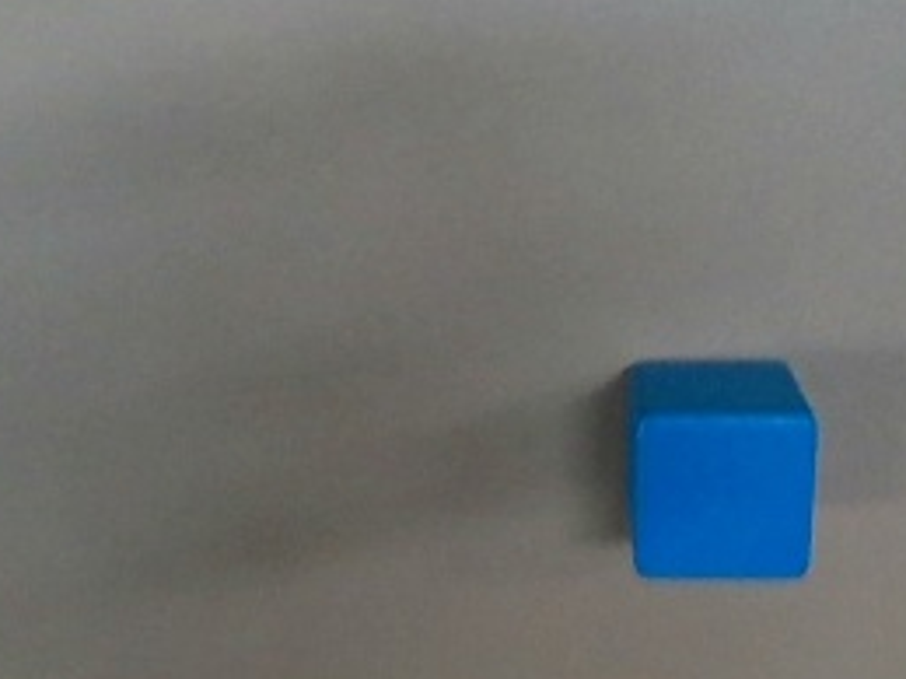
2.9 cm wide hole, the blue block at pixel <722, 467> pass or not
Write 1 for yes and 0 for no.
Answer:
0
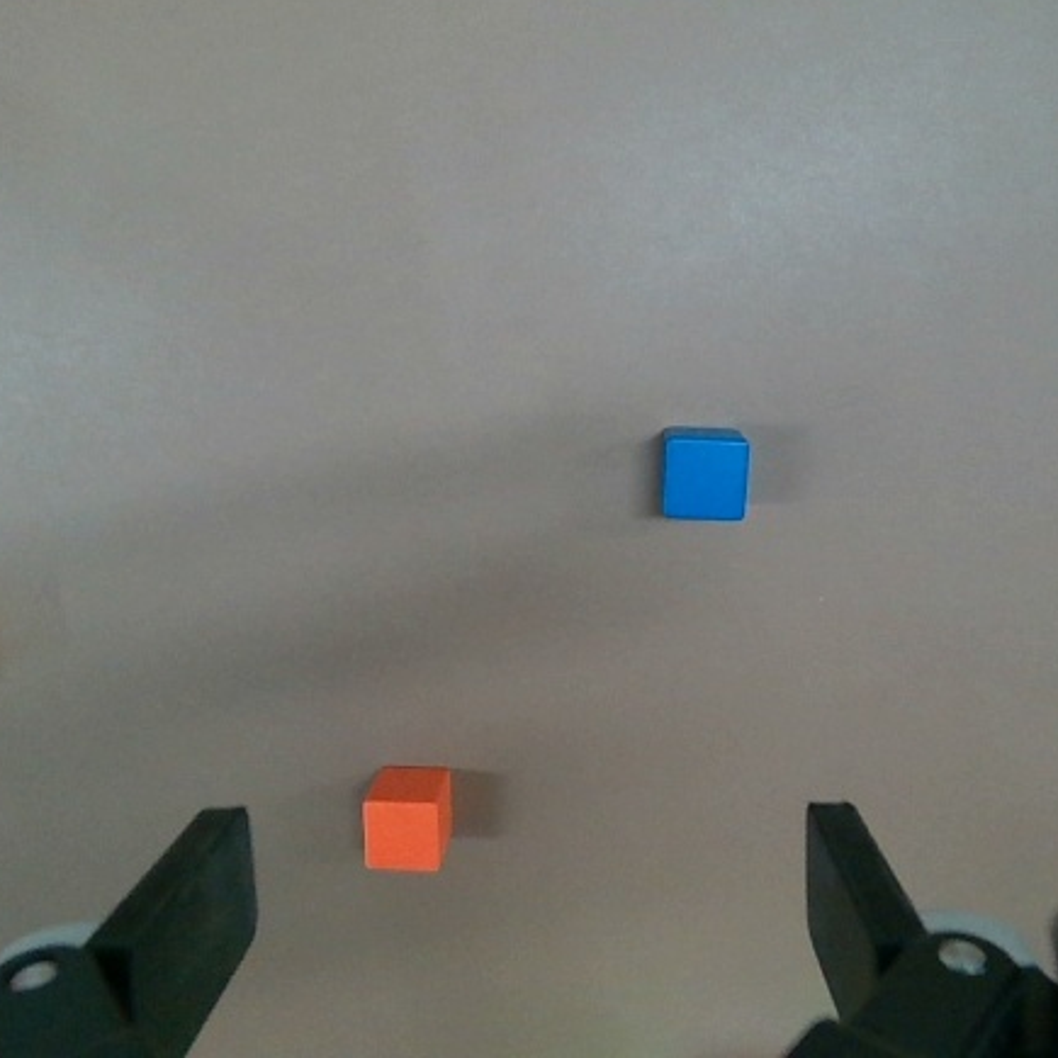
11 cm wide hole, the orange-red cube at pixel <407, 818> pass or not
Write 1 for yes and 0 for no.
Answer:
1
